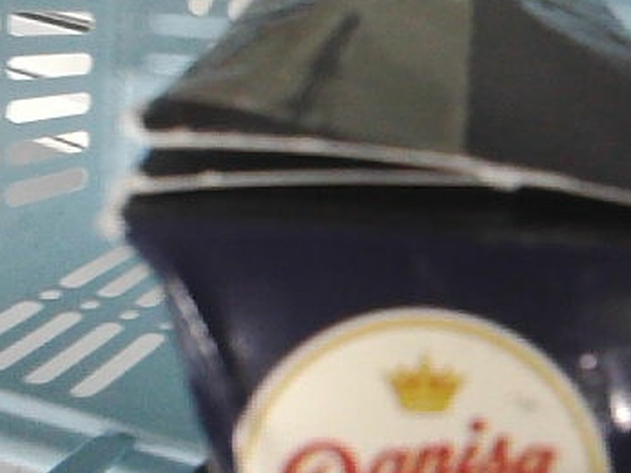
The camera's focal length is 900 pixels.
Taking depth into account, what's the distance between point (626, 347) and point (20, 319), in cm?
28.6
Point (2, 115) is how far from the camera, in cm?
34.0
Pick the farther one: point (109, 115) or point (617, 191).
point (109, 115)
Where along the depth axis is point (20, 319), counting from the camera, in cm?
32.2
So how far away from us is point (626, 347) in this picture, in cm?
6.4
